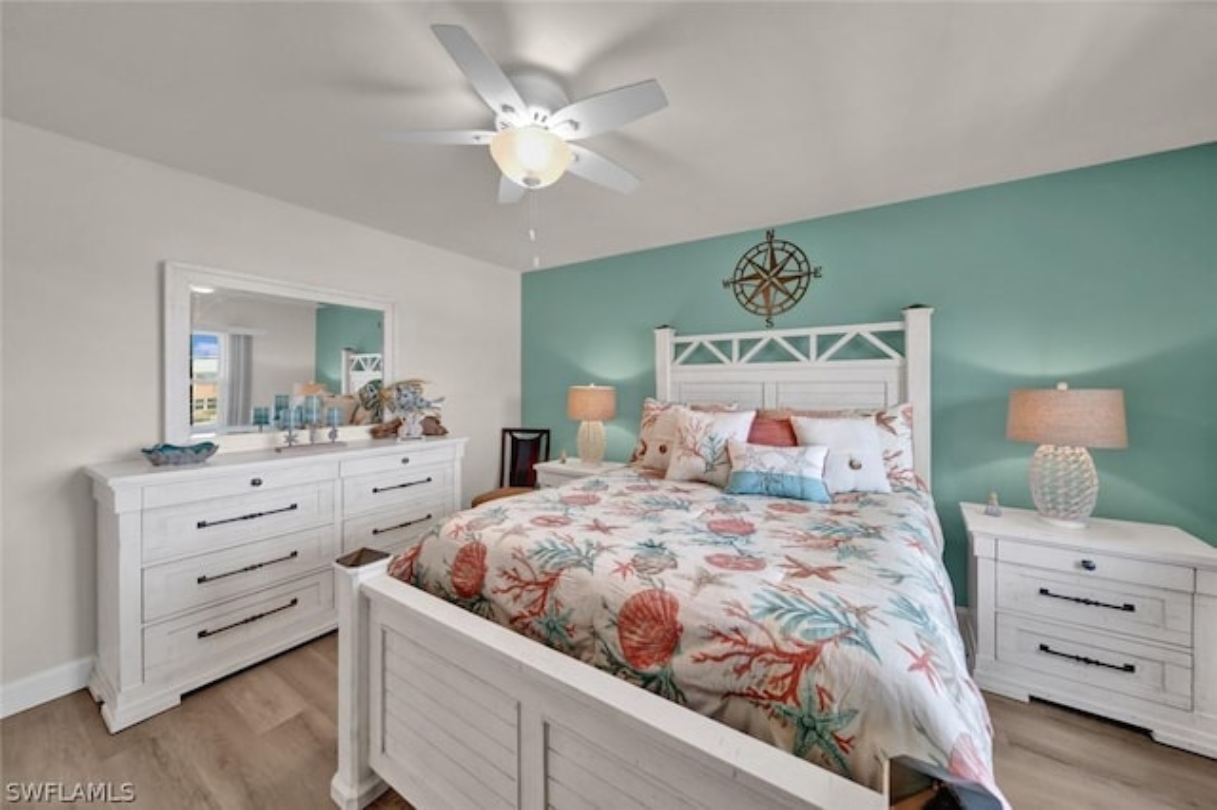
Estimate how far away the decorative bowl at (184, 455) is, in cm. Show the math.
Edges: (141, 452), (218, 447)
Actual size ≈ 35.2 cm
Size in the image = √((218 - 141)² + (452 - 447)²) = 77 px
Focal length ≈ 450 px
Distance from the camera = focal length · actual size / size in the image = 450 · 35.2 / 77 = 205.7 cm
